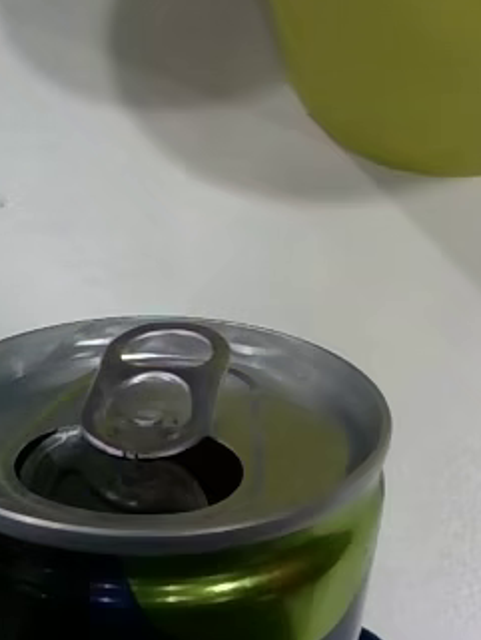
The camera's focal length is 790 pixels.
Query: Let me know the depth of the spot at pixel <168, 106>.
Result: Around 37.5 cm
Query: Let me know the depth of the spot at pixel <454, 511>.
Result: Around 28.7 cm
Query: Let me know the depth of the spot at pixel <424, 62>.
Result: Around 27.8 cm
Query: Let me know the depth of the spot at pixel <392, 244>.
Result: Around 33.2 cm
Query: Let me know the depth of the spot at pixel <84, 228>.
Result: Around 35.4 cm
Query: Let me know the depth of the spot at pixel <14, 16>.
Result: Around 41.3 cm
